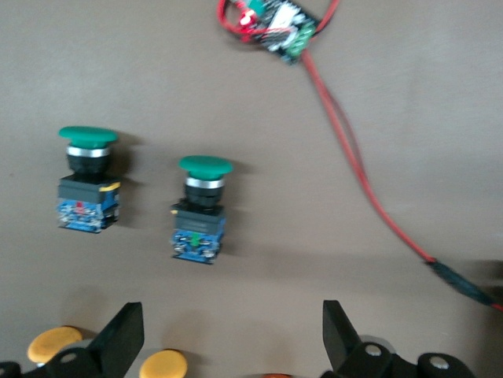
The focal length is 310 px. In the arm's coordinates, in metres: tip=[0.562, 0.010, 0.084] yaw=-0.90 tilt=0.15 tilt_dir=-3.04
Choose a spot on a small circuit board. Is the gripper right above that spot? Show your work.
Small circuit board: at (292, 25)
Going straight down, the gripper lands at: (251, 242)
Offset right in the picture ≈ 0.032 m
Offset up in the picture ≈ 0.162 m
Picture right, in the arm's axes = (cos(yaw), sin(yaw)) = (cos(-0.90), sin(-0.90)) = (0.622, -0.783)
Picture up, in the arm's axes = (-sin(yaw), cos(yaw)) = (0.783, 0.622)
Move = offset right · picture right + offset up · picture up = 0.032 · (0.622, -0.783) + 0.162 · (0.783, 0.622) = (0.147, 0.076) m
New position = tip + move = (0.562, 0.010) + (0.147, 0.076) = (0.709, 0.086) m
Distance to move = √(0.147² + 0.076²) = 0.165 m
Lined up (within 0.02 m)? 0.165 ≥ 0.02, so no
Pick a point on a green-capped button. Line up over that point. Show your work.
Green-capped button: at (86, 137)
Going straight down, the gripper lands at: (251, 242)
Offset right in the picture ≈ -0.115 m
Offset up in the picture ≈ 0.090 m
Picture right, in the arm's axes = (cos(yaw), sin(yaw)) = (cos(-0.90), sin(-0.90)) = (0.622, -0.783)
Picture up, in the arm's axes = (-sin(yaw), cos(yaw)) = (0.783, 0.622)
Move = offset right · picture right + offset up · picture up = -0.115 · (0.622, -0.783) + 0.090 · (0.783, 0.622) = (-0.001, 0.146) m
New position = tip + move = (0.562, 0.010) + (-0.001, 0.146) = (0.561, 0.156) m
Distance to move = √((-0.001)² + 0.146²) = 0.146 m
Lined up to begin with (within 0.02 m)? 0.146 ≥ 0.02, so no
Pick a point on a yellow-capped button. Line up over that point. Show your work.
Yellow-capped button: at (167, 364)
Going straight down, the gripper lands at: (251, 242)
Offset right in the picture ≈ -0.075 m
Offset up in the picture ≈ -0.108 m
Picture right, in the arm's axes = (cos(yaw), sin(yaw)) = (cos(-0.90), sin(-0.90)) = (0.622, -0.783)
Picture up, in the arm's axes = (-sin(yaw), cos(yaw)) = (0.783, 0.622)
Move = offset right · picture right + offset up · picture up = -0.075 · (0.622, -0.783) + (-0.108) · (0.783, 0.622) = (-0.131, -0.008) m
New position = tip + move = (0.562, 0.010) + (-0.131, -0.008) = (0.431, 0.002) m
Distance to move = √((-0.131)² + (-0.008)²) = 0.131 m
Lined up to begin with (within 0.02 m)? 0.131 ≥ 0.02, so no
